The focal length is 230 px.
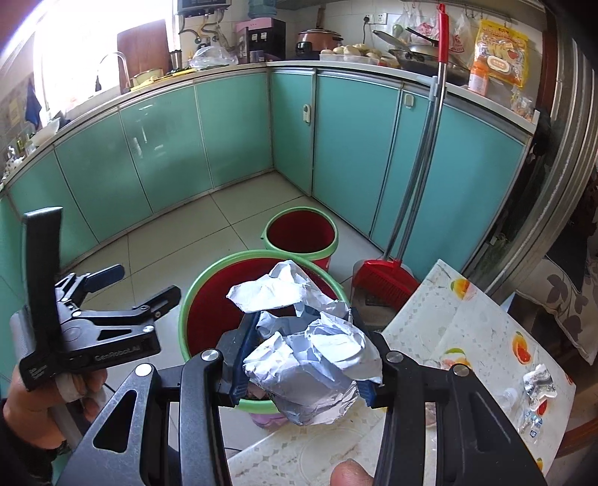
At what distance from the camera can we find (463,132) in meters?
0.447

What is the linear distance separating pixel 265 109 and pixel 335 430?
4.682 ft

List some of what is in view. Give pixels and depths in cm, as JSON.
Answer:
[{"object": "crumpled silver foil wad", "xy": [307, 359], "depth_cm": 7.5}, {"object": "bin", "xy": [186, 309], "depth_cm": 29.3}]

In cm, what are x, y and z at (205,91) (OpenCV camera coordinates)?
(-47.4, -81.9, 88.6)

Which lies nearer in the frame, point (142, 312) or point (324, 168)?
point (142, 312)

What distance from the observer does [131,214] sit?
1050 millimetres

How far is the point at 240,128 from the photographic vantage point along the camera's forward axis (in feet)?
3.778

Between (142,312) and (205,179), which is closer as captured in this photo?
(142,312)

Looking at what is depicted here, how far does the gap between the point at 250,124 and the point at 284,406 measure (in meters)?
1.383

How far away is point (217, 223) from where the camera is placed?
3.736 ft

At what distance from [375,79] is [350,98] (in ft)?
0.468

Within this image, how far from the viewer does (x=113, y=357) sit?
100 mm

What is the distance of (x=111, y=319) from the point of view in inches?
4.76

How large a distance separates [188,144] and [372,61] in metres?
0.977

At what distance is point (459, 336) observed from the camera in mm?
287

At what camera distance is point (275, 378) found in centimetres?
7.2

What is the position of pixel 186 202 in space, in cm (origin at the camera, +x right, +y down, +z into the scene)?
(-67.8, -30.5, 124.6)

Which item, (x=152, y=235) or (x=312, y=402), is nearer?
(x=312, y=402)
